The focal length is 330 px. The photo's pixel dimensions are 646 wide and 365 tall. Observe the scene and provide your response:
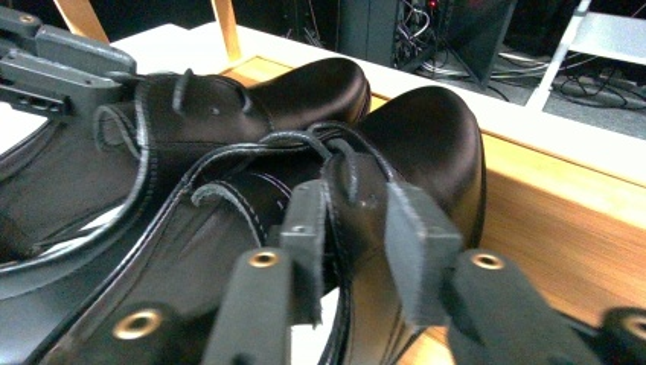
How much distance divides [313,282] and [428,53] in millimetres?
1938

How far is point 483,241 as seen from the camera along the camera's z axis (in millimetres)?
206

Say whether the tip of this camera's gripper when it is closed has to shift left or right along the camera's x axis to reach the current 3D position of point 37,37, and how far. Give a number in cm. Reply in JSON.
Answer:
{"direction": "left", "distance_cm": 13.5}

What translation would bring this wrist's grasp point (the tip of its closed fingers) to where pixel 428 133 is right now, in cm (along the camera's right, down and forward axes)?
(5.1, -3.4, 7.3)

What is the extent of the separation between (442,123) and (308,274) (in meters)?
0.154

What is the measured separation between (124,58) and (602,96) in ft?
7.086

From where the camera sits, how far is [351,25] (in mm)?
1396

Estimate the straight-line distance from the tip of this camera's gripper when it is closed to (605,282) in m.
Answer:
0.173

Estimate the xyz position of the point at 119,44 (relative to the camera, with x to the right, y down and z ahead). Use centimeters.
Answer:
(-28.9, -19.6, 46.8)

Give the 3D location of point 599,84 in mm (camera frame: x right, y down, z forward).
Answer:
(1476, -523, 1751)

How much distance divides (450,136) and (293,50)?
0.951 feet

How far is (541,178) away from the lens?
0.795 feet

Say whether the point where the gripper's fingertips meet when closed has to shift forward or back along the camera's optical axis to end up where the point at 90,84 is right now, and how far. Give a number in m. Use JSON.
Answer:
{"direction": "forward", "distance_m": 0.027}

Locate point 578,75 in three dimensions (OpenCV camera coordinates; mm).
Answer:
(1406, -590, 1807)

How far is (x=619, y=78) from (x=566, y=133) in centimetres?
210.9

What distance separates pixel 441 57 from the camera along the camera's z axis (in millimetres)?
1838

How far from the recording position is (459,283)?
0.061m

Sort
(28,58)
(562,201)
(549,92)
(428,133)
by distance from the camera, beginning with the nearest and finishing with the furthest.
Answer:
(28,58)
(428,133)
(562,201)
(549,92)

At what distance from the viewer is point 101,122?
14.6 centimetres

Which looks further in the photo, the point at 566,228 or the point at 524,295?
the point at 566,228

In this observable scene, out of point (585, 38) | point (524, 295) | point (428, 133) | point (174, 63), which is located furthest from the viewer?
point (585, 38)

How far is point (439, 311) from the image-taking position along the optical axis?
0.223 ft

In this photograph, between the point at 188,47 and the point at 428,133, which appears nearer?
the point at 428,133

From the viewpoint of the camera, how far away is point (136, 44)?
0.463m

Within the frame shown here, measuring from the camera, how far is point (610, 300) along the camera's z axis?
6.93 inches

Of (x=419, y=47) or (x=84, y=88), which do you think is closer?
(x=84, y=88)

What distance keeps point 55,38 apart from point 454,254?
18.5 centimetres
